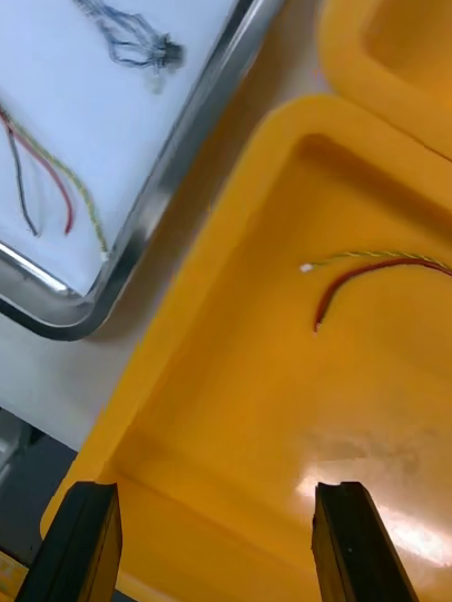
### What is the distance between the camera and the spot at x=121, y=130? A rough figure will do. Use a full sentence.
The distance between the camera and the spot at x=121, y=130 comes out to 24 centimeters.

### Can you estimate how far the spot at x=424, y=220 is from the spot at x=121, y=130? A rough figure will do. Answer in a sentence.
The segment joining the spot at x=121, y=130 and the spot at x=424, y=220 has a length of 17 centimeters.

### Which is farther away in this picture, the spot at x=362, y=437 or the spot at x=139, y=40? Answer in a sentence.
Seen from the camera, of the spot at x=362, y=437 and the spot at x=139, y=40 the further one is the spot at x=362, y=437.

